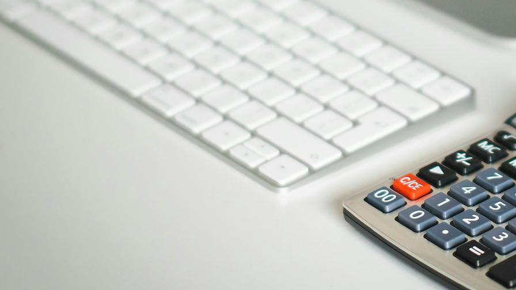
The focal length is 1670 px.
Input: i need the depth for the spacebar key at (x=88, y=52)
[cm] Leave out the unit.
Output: 86.5
